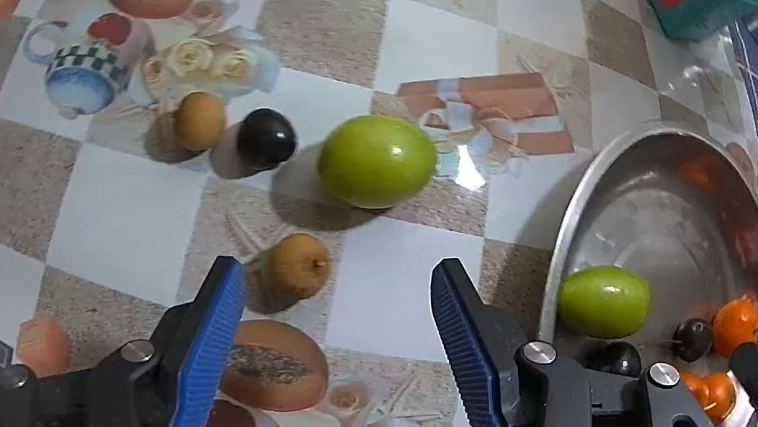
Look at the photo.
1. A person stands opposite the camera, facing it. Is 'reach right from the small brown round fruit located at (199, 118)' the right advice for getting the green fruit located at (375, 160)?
no
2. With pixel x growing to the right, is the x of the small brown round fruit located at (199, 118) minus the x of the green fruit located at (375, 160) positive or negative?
negative
